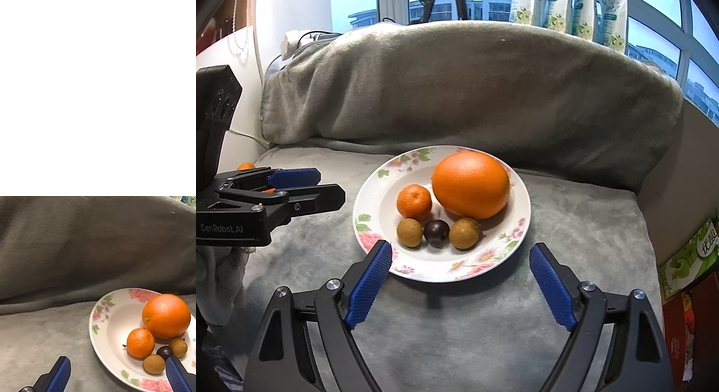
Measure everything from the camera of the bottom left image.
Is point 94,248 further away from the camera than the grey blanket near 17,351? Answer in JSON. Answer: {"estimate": true}
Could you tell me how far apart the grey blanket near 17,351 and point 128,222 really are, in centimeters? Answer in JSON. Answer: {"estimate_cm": 22.3}
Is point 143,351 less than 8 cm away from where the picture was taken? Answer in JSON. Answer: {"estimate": false}
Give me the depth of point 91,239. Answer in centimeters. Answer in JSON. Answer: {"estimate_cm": 20.2}
